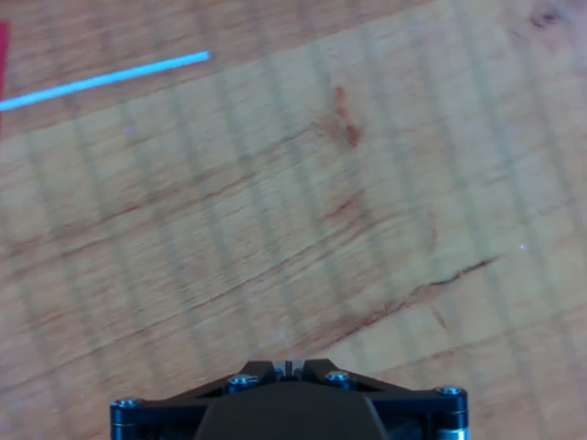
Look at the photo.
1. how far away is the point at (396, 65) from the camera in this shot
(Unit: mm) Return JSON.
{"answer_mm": 447}
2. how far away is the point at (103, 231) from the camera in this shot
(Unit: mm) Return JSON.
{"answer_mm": 447}
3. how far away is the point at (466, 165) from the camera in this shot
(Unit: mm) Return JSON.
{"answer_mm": 445}
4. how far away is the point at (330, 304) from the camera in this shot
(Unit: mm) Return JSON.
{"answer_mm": 444}
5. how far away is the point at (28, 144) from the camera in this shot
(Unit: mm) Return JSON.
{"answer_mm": 449}
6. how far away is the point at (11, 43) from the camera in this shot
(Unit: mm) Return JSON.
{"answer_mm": 451}
